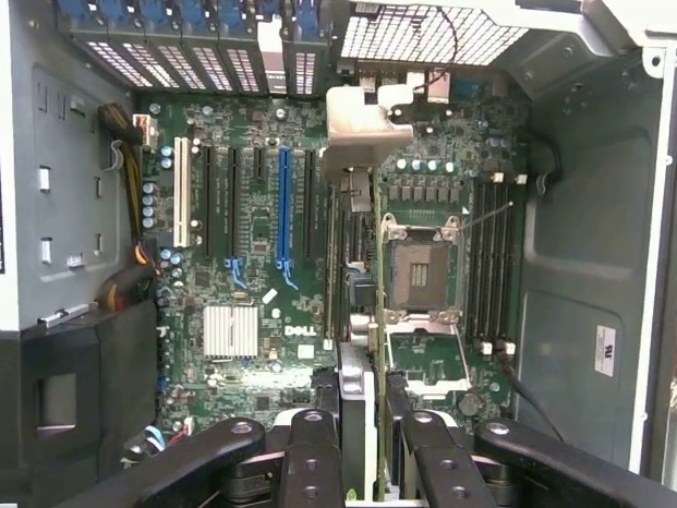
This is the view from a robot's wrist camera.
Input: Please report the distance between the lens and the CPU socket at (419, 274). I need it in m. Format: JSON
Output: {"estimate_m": 0.366}
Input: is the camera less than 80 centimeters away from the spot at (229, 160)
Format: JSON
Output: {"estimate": true}
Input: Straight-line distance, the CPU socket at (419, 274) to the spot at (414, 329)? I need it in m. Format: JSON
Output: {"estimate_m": 0.047}
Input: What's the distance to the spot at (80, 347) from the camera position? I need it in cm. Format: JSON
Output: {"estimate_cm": 23.1}
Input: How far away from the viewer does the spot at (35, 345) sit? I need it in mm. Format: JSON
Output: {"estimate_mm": 212}
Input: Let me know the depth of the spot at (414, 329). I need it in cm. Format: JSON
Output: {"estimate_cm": 36.2}
